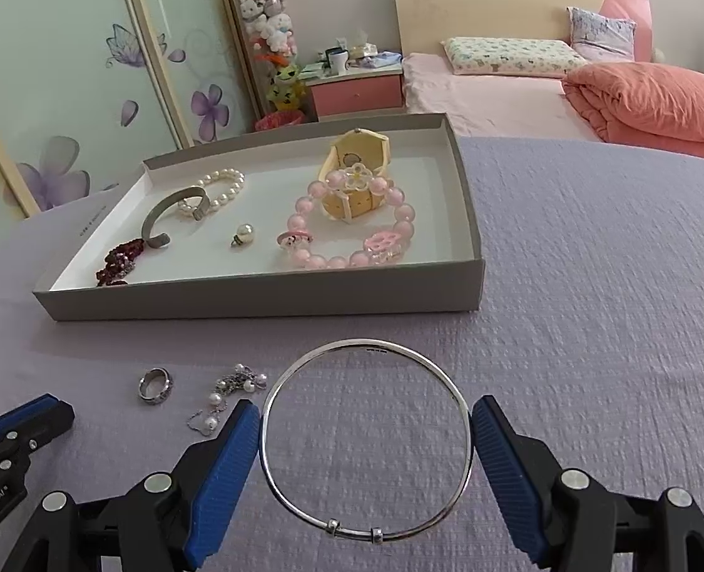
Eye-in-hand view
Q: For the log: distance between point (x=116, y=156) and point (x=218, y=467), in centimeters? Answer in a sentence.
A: Point (x=116, y=156) and point (x=218, y=467) sit about 132.8 centimeters from each other.
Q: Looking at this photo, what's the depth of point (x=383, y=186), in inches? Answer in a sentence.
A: Point (x=383, y=186) has a depth from the camera of 9.7 inches.
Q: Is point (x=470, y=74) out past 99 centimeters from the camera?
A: Yes.
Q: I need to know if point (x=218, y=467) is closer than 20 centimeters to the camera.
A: Yes.
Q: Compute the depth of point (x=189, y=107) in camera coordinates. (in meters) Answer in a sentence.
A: The distance between the lens and point (x=189, y=107) is 1.442 meters.
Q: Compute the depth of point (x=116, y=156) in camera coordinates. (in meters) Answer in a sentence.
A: Point (x=116, y=156) appears at a camera distance of 1.062 meters.
